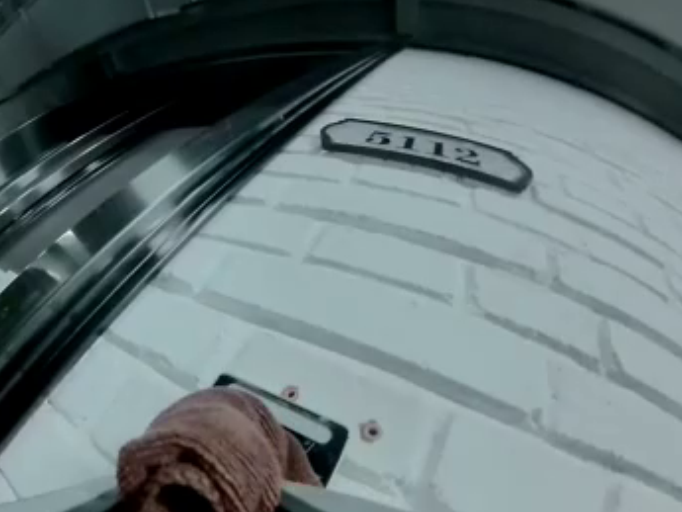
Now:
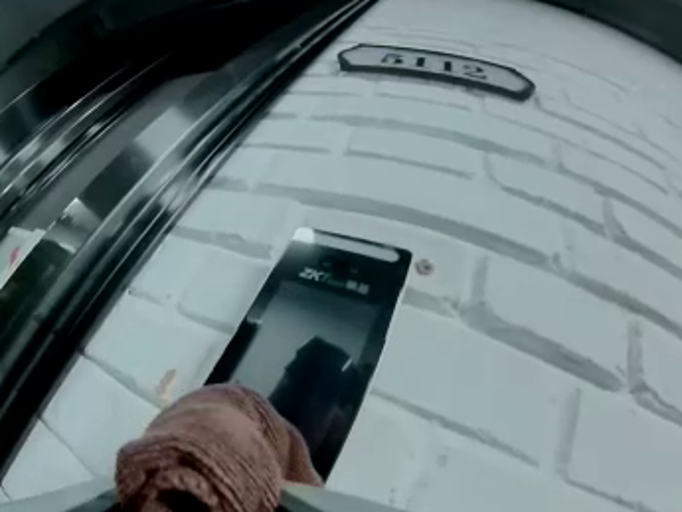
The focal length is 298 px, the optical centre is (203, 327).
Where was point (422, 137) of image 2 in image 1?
[398, 242]
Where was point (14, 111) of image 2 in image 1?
[18, 138]
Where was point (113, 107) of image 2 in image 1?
[114, 147]
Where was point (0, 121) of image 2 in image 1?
[4, 145]
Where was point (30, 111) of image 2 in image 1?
[33, 140]
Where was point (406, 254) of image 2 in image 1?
[339, 431]
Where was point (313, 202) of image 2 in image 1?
[256, 324]
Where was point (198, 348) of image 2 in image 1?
hidden
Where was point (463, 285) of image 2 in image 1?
[411, 457]
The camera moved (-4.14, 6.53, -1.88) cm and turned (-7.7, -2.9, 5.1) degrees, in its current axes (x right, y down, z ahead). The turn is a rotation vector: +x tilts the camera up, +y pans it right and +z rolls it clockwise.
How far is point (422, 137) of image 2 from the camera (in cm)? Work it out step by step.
Match in image 1: (398, 242)
Lens distortion: too large to triangulate
Estimated depth ≈ 21.3 cm
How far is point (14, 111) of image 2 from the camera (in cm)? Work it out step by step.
Match in image 1: (18, 138)
Lens distortion: too large to triangulate
Estimated depth ≈ 156.5 cm
